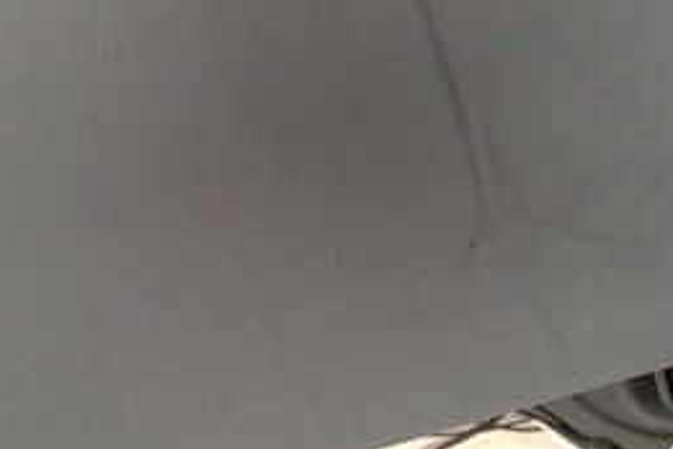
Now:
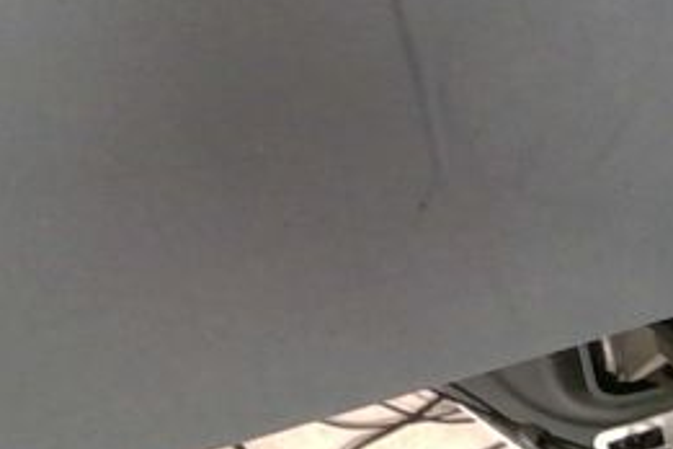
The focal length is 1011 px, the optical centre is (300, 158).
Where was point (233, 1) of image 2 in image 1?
[282, 54]
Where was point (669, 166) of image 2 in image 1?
out of view
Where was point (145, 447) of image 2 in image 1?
out of view
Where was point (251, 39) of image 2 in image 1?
[300, 90]
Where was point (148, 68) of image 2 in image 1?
[202, 118]
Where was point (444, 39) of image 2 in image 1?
[489, 86]
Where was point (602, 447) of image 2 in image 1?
out of view
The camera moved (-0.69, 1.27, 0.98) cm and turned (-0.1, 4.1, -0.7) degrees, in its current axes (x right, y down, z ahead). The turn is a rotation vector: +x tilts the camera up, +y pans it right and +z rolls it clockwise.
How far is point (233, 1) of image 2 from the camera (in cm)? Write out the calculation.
Match in image 1: (282, 54)
Lens distortion: small
Without the rotation = (282, 54) rotated by (0.1, -4.1, 0.7) degrees = (211, 51)
Disparity in y = 51 - 1 = 50 px
Pixels from centre = 51 - 158 = -107 px
Depth = (focal length * move down - pixels from centre * move ahead) / disparity = (1011 * 1.27 - (-107) * 0.98) / 50 = (1283.97 - (-104.86)) / 50 = 1388.83 / 50 = 27.8 cm
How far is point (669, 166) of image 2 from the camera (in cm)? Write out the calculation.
Match in image 1: out of view, so can't triangulate
Estimated depth ~ 30.7 cm
